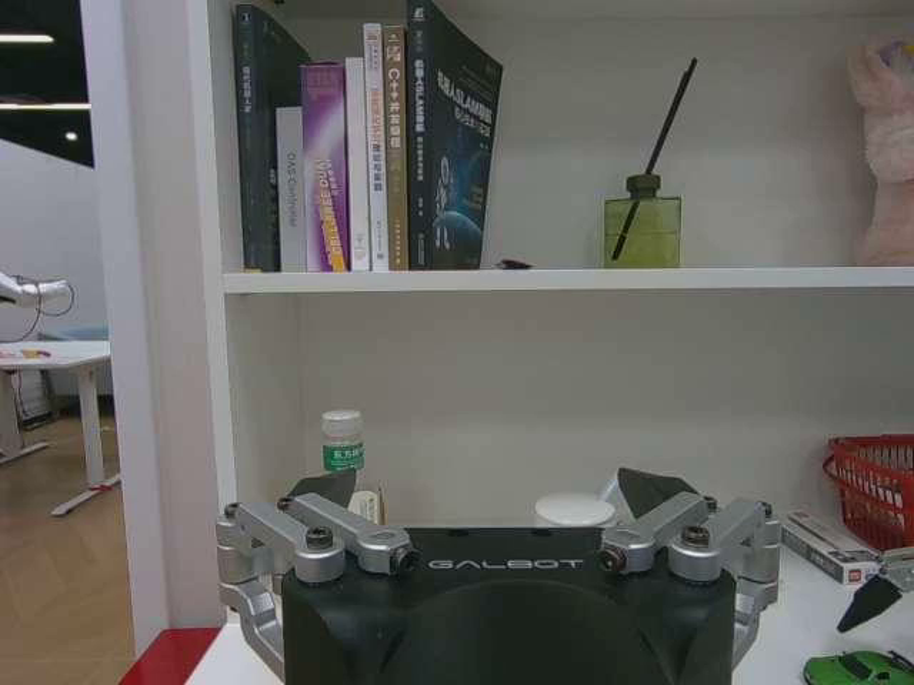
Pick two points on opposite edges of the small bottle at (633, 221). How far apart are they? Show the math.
Real size ~ 8.9 cm
Edges: (604, 221), (680, 221)
Size in the image = 680 - 604 = 76 px
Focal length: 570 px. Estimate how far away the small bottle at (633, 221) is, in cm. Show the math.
Depth = focal length * real size / size in the image = 570 * 8.9 / 76 = 66.8 cm
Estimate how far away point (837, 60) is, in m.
0.72
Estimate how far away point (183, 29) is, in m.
0.61
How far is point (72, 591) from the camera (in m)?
2.02
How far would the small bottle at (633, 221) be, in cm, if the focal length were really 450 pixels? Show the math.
Depth = focal length * real size / size in the image = 450 * 8.9 / 76 = 52.7 cm
